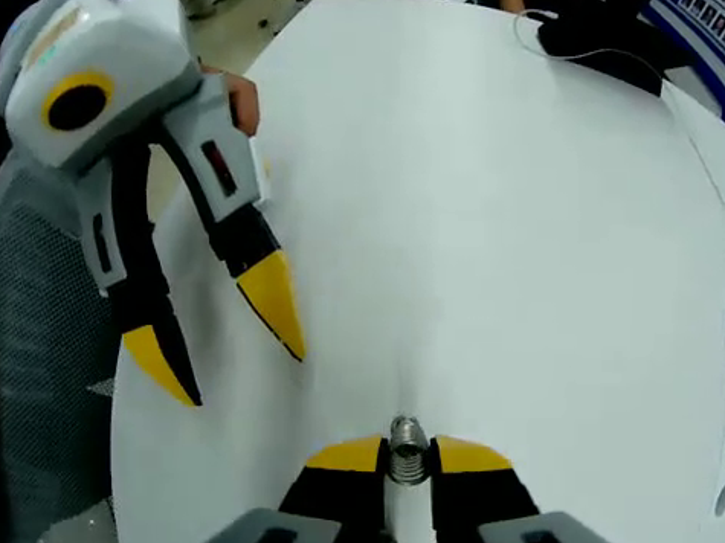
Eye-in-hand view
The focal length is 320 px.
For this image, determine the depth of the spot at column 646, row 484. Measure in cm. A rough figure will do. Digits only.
13
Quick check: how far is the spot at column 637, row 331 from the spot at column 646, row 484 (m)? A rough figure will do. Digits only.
0.13
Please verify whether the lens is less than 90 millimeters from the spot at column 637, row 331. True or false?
False.
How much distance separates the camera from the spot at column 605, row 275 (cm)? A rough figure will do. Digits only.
20
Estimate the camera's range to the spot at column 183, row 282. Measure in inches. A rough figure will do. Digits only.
8
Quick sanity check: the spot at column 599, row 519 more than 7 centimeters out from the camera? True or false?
True.
